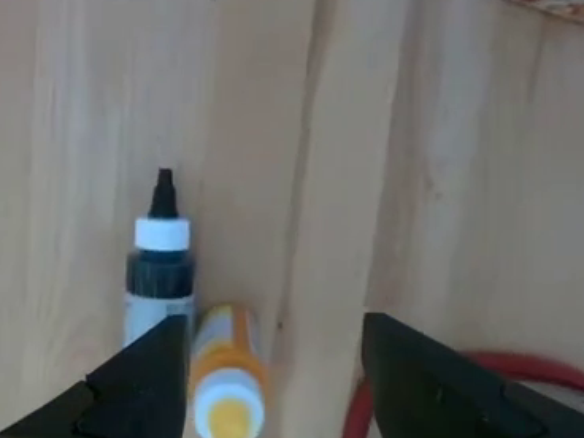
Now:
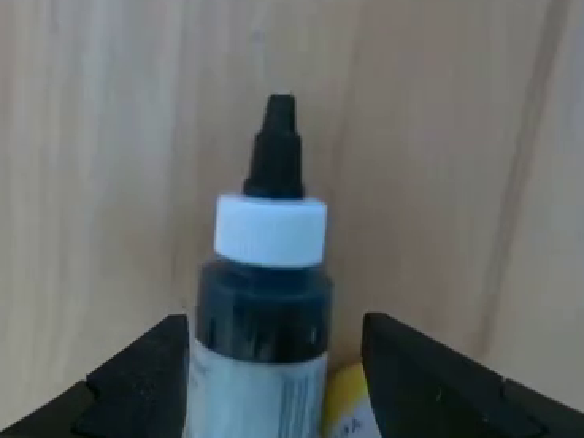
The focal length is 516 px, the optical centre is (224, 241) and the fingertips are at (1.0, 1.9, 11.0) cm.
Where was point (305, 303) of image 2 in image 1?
[181, 268]
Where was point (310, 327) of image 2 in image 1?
[183, 280]
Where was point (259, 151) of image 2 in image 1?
[156, 195]
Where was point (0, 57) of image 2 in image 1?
[25, 147]
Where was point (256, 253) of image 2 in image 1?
[155, 244]
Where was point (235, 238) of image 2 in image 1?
[145, 238]
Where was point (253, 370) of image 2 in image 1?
[154, 302]
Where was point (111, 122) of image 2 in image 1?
[83, 179]
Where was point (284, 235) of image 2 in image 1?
[169, 236]
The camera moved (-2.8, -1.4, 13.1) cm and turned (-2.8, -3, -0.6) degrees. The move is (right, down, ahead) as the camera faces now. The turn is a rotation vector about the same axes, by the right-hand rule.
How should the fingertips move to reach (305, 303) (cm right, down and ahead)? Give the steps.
Same point in image 1: (181, 268)
Lens distortion: small
Corrected for the turn = (181, 268) rotated by (2.8, 3, 0.6) degrees = (208, 242)
Disparity in x = 208 - 305 = -97 px
Pixels from centre = 208 - 224 = -16 px
Depth = (focal length × move right - pixels from centre × move ahead) / disparity = (516 × (-2.8) - (-16) × 13.1) / (-97) = (-1444.8 - (-209.6)) / (-97) = -1235.2 / (-97) = 12.7 cm
Right of the camera = (x - centre x) × depth / focal length = (305 - 224) × 12.7 / 516 = 2.0 cm
Down from the camera = (y - centre y) × depth / focal length = (303 - 241) × 12.7 / 516 = 1.5 cm
From the fingertips = (right, down, depth) - fingertips = (2.0, 1.5, 12.7) - (1.0, 1.9, 11.0) = (1.0, -0.4, 1.7) cm
Is that point where the fingertips would close? no
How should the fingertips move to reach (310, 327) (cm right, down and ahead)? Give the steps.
Same point in image 1: (183, 280)
Lens distortion: small
Corrected for the turn = (183, 280) rotated by (2.8, 3, 0.6) degrees = (210, 254)
Disparity in x = 210 - 310 = -100 px
Pixels from centre = 210 - 224 = -14 px
Depth = (focal length × move right - pixels from centre × move ahead) / disparity = (516 × (-2.8) - (-14) × 13.1) / (-100) = (-1444.8 - (-183.4)) / (-100) = -1261.4 / (-100) = 12.6 cm
Right of the camera = (x - centre x) × depth / focal length = (310 - 224) × 12.6 / 516 = 2.1 cm
Down from the camera = (y - centre y) × depth / focal length = (327 - 241) × 12.6 / 516 = 2.1 cm
From the fingertips = (right, down, depth) - fingertips = (2.1, 2.1, 12.6) - (1.0, 1.9, 11.0) = (1.1, 0.2, 1.6) cm
Is that point where the fingertips would close? maybe
